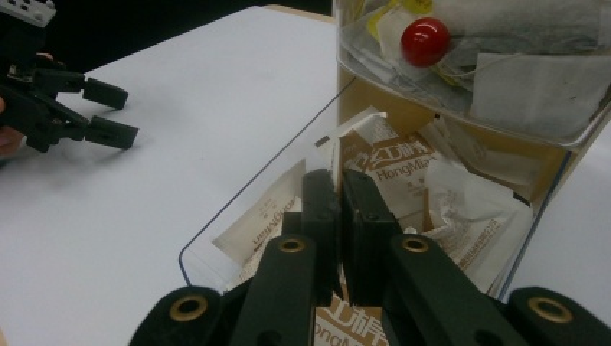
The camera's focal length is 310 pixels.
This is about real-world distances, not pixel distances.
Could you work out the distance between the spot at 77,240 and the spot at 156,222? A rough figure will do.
58 mm.
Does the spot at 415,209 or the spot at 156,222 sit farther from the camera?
The spot at 156,222.
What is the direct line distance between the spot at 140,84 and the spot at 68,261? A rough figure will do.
254 mm.
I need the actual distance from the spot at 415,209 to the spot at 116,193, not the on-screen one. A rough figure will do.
238 mm.
